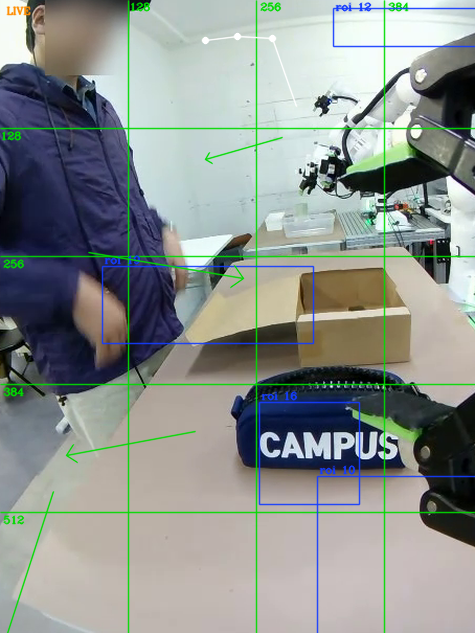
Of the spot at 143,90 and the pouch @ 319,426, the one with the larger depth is the spot at 143,90.
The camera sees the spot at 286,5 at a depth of 256.8 cm.
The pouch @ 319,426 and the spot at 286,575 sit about 16.2 cm from each other.
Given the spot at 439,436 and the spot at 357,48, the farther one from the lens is the spot at 357,48.
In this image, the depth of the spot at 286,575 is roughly 29.0 cm.
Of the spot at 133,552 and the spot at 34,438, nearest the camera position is the spot at 133,552.
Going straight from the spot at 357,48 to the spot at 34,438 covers 405.2 cm.
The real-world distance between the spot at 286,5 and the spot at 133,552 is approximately 381.5 cm.
